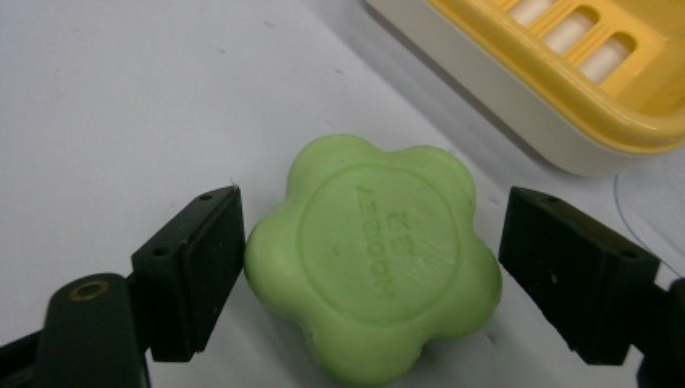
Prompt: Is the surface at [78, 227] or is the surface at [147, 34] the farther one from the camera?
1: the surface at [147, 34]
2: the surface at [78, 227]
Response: 1

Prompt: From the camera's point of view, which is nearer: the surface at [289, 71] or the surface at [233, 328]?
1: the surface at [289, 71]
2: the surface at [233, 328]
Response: 2

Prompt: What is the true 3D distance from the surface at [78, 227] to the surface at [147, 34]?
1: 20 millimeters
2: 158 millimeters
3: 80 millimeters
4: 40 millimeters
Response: 3

